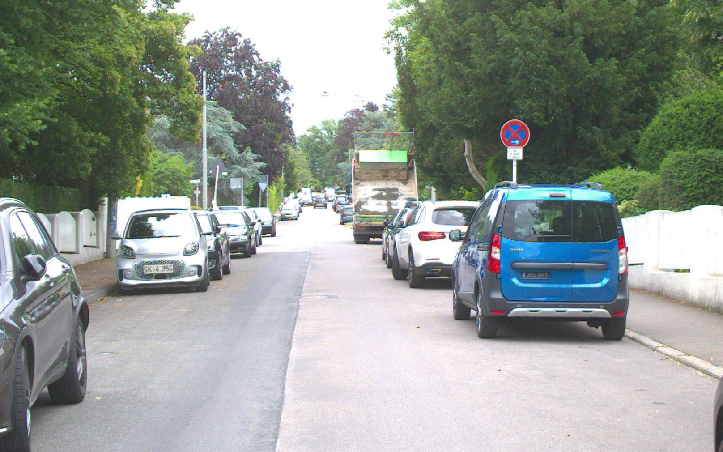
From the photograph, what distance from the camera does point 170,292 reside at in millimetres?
28479

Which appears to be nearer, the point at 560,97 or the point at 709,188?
the point at 709,188

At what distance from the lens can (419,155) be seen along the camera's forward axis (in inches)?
2363

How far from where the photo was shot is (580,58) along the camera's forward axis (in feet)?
133

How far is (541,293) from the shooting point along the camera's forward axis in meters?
17.3

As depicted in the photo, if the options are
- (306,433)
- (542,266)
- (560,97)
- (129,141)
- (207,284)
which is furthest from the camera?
(560,97)

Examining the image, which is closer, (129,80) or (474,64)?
(129,80)

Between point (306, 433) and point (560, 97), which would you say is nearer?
point (306, 433)

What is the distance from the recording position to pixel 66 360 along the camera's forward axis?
35.5ft

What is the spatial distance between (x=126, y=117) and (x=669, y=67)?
1685 cm

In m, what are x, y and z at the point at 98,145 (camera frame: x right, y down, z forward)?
(-5.87, -1.78, 34.14)

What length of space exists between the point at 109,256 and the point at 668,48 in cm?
1694

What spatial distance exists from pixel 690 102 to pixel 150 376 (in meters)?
31.2

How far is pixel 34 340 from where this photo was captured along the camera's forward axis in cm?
932

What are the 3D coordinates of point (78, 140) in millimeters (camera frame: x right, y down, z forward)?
(-6135, -1852, 33270)

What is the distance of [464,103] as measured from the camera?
42739 millimetres

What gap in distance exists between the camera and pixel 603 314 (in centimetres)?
1724

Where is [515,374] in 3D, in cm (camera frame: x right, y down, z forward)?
(144, 138, 1440)

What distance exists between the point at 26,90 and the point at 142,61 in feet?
17.5

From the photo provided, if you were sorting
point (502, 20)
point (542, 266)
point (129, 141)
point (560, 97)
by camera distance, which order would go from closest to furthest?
point (542, 266), point (129, 141), point (560, 97), point (502, 20)

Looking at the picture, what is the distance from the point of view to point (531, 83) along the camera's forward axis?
4109 centimetres

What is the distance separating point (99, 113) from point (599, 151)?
13.6 meters

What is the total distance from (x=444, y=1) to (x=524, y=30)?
140 inches
